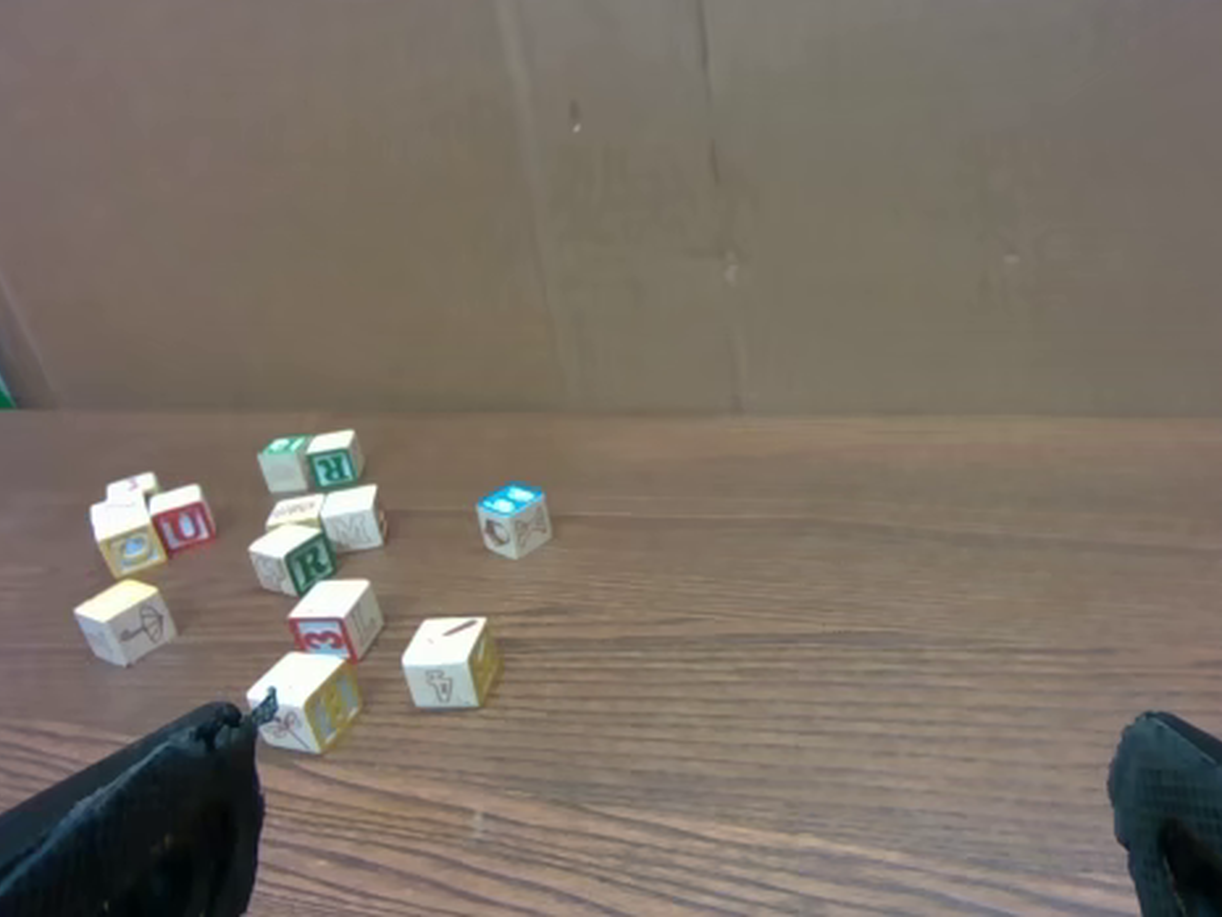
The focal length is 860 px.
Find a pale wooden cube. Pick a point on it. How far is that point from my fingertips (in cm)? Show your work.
Where the fingertips would meet: pixel (704, 753), depth: about 9.5 cm
Pale wooden cube: pixel (127, 626), depth: about 43.9 cm
Forward = object depth - fingertip depth = 43.9 - 9.5 = 34.4 cm
Right of the fingertips: about -30.0 cm
Down from the fingertips: about 6.2 cm
Total distance = sqrt(forward^2 + right^2 + down^2) = sqrt(34.4^2 + (-30.0)^2 + 6.2^2) = 46.1 cm
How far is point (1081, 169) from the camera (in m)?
0.522
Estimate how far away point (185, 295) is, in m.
0.800
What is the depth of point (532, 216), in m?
0.642
